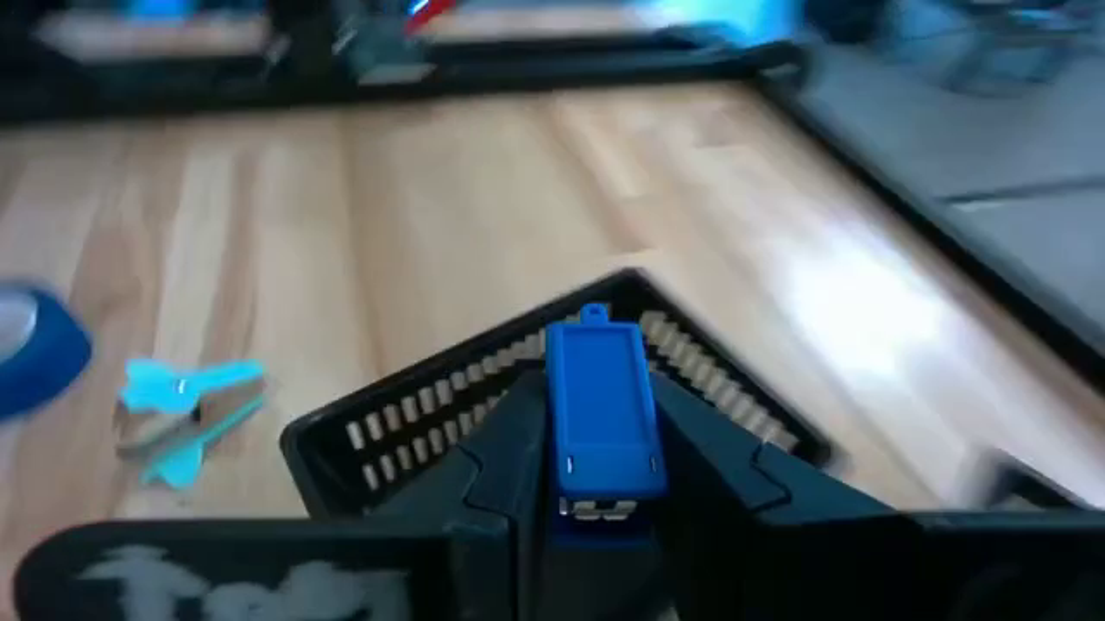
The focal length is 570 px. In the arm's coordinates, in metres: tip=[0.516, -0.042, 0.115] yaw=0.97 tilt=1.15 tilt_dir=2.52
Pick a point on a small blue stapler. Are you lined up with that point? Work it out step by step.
Small blue stapler: pixel (601, 420)
Going straight down, the gripper lands at: (605, 405)
Gap right in the image ≈ -0.003 m
Gap up in the image ≈ -0.013 m
Image right, in the arm's axes = (cos(yaw), sin(yaw)) = (cos(0.97), sin(0.97)) = (0.565, 0.825)
Image up, in the arm's axes = (-sin(yaw), cos(yaw)) = (-0.825, 0.565)
Move = gap right × image right + gap up × image up = -0.003 × (0.565, 0.825) + (-0.013) × (-0.825, 0.565) = (0.009, -0.010) m
Goal = tip + move = (0.516, -0.042) + (0.009, -0.010) = (0.525, -0.052) m
Length of the move = √(0.009² + (-0.010)²) = 0.013 m
Lined up (within 0.02 m)? 0.013 < 0.02, so yes
